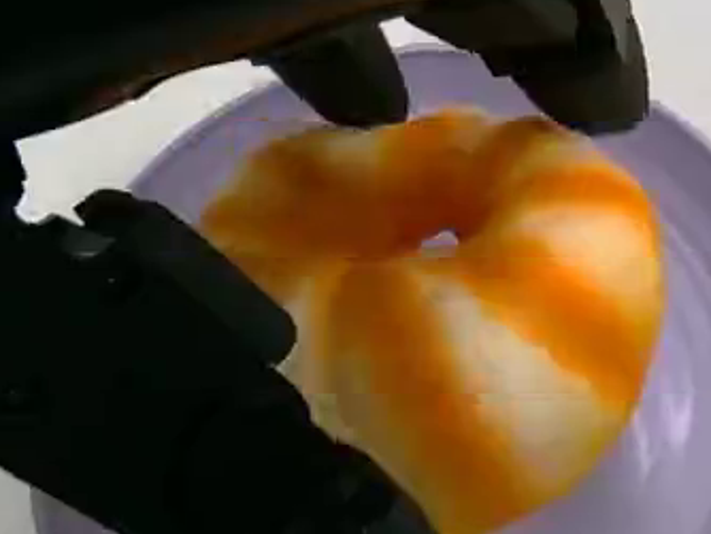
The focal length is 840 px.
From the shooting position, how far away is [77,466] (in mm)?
85

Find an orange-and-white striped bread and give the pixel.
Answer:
(473, 296)

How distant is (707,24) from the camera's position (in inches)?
10.94

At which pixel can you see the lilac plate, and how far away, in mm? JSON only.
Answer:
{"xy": [707, 532], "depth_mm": 203}

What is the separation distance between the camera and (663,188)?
0.783 feet

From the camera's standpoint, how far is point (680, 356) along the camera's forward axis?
22.5cm

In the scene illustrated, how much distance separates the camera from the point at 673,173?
0.237 m

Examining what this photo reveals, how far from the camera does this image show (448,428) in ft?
0.394

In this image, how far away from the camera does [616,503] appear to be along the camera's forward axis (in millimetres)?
212

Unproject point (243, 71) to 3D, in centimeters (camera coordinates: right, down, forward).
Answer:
(-3.7, -6.7, 28.8)

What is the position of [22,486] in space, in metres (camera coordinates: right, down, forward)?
(-0.084, 0.056, 0.235)

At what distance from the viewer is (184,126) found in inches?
10.99

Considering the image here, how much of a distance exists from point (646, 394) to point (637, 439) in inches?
0.49
